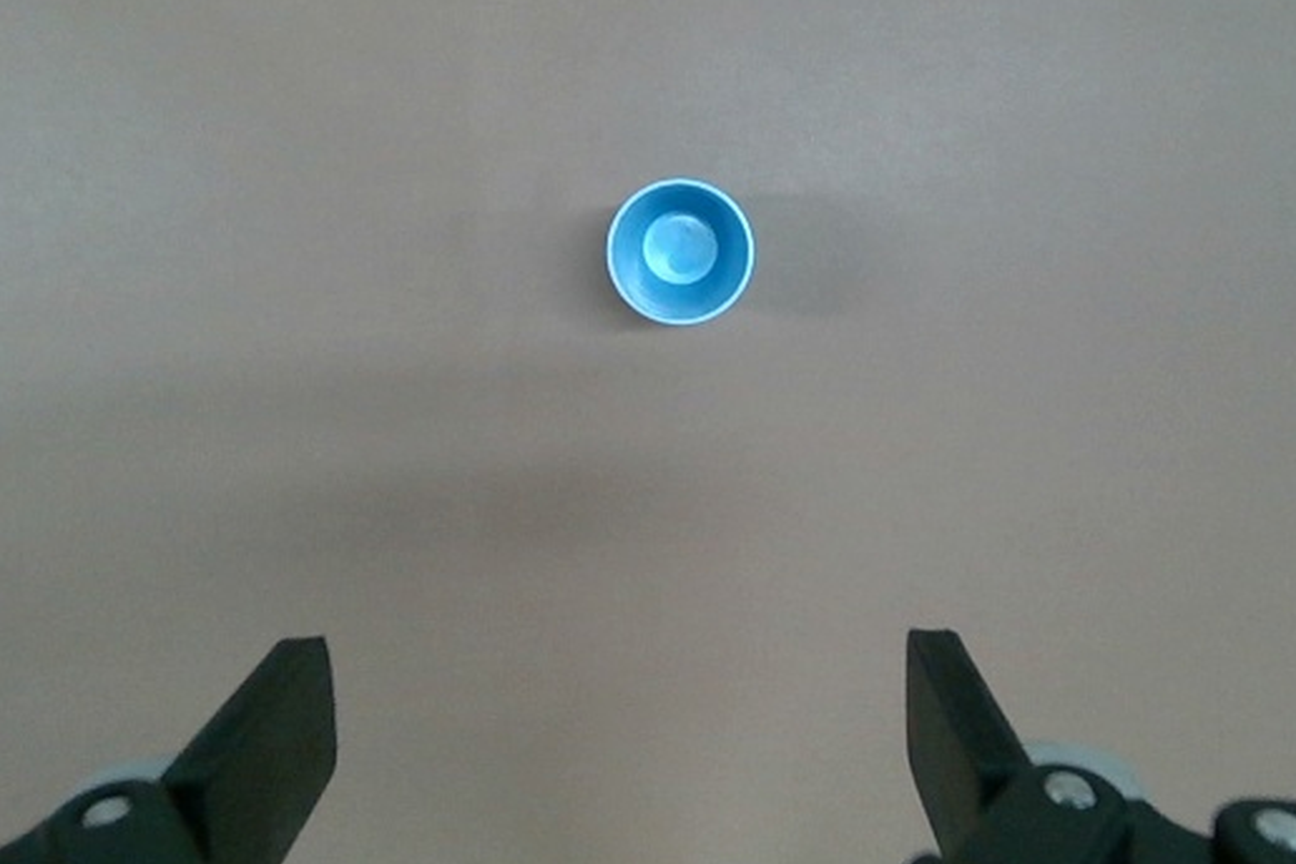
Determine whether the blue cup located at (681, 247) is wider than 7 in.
No

